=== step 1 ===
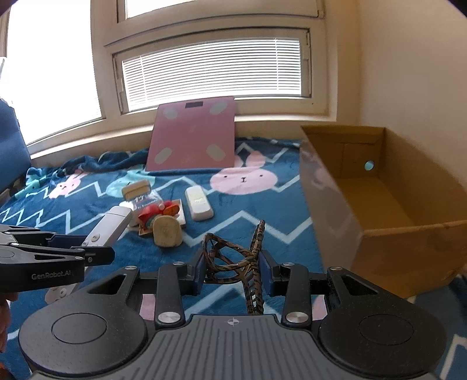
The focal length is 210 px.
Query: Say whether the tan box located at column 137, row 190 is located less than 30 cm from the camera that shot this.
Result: no
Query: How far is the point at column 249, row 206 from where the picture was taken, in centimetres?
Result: 41.6 cm
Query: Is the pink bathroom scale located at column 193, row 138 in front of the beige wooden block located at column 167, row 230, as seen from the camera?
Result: no
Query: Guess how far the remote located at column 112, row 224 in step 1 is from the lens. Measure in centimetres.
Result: 21.2 cm
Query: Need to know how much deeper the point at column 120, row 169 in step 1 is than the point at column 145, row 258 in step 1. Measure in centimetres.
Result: 32.4 cm
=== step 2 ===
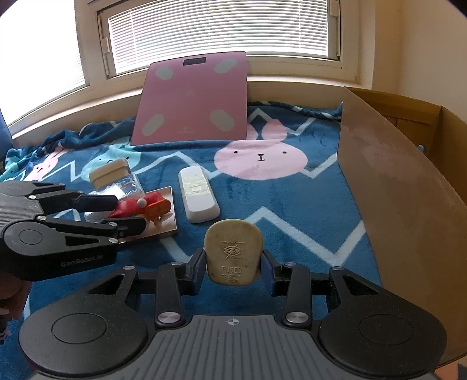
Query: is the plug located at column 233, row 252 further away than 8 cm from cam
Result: yes
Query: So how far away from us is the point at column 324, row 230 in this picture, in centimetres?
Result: 22.9 cm
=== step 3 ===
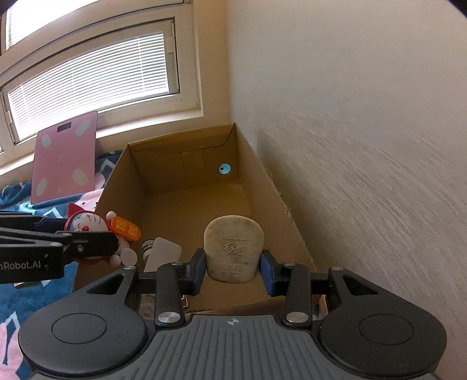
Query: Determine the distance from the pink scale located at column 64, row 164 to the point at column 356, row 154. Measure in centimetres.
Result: 67.8 cm
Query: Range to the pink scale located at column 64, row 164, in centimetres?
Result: 48.7 cm
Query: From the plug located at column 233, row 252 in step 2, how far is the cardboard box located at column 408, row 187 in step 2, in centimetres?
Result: 14.4 cm
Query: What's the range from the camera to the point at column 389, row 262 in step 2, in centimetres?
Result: 15.9 cm
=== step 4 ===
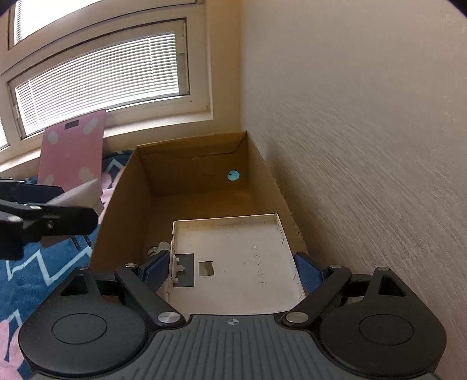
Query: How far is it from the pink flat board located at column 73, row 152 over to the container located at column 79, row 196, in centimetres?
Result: 53.5 cm
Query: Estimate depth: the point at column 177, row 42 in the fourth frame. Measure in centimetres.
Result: 50.0 cm
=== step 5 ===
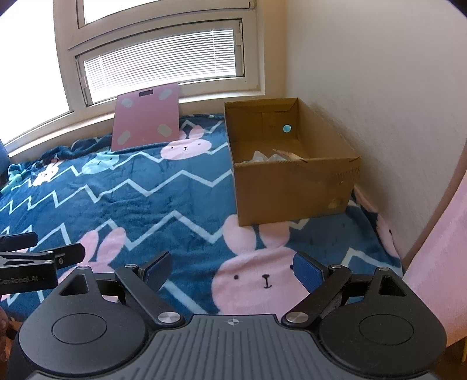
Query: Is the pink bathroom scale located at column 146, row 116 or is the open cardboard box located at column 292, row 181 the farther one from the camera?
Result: the pink bathroom scale
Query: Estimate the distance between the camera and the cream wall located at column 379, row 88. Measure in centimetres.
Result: 27.7 cm
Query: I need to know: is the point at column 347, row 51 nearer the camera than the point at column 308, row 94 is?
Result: yes
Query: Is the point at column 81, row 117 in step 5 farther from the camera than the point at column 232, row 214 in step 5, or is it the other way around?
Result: the point at column 81, row 117 in step 5
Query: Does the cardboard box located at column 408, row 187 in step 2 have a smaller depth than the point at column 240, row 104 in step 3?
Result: yes
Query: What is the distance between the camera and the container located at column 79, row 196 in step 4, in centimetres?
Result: 12.7 cm
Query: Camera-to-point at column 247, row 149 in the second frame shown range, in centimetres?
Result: 38.1 cm
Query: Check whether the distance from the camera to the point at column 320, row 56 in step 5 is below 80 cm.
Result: yes
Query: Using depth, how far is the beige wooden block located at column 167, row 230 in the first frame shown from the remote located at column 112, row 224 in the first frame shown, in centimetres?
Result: 12.3 cm
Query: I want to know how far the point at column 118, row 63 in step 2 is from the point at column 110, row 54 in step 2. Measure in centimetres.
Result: 4.2 cm
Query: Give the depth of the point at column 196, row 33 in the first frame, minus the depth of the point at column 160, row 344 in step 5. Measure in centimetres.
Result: 51.1 cm
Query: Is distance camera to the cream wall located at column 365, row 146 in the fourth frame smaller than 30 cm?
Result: yes
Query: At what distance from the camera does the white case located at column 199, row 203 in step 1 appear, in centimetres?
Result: 41.6 cm
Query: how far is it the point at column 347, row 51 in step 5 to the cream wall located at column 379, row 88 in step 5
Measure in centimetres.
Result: 12.4 cm
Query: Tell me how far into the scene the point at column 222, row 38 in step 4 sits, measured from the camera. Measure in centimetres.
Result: 43.9 cm
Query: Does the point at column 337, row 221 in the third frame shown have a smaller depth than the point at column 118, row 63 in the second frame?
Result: yes
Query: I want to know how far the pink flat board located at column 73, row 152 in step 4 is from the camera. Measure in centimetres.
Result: 50.1 cm
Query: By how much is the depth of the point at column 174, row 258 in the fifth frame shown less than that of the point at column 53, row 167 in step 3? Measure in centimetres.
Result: 14.0 cm
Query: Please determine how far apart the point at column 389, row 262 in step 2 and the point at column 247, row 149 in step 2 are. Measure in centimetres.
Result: 29.3 cm
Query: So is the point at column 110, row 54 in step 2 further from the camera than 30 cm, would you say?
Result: yes
